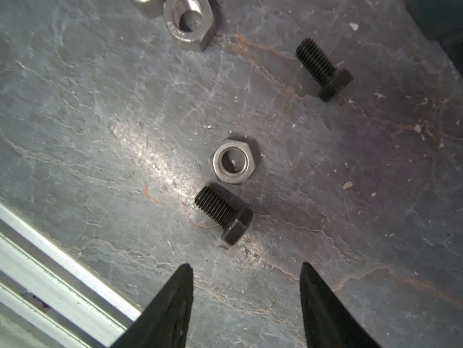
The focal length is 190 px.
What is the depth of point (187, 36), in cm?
9.9
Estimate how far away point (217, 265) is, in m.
0.134
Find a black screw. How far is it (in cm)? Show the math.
Pixel: (333, 80)
Edges: (299, 44), (339, 90)
Size in pixels = √((339 − 299)² + (90 − 44)²) = 61 px
True size ≈ 3.2 cm
Depth = focal length × true size ÷ size in pixels = 190 × 3.2 ÷ 61 = 10.0 cm
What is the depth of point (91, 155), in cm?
12.0
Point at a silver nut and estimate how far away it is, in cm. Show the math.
Pixel: (194, 40)
Edges: (166, 25), (215, 25)
Size in pixels = 215 − 166 = 49 px
True size ≈ 2.4 cm
Depth = focal length × true size ÷ size in pixels = 190 × 2.4 ÷ 49 = 9.3 cm
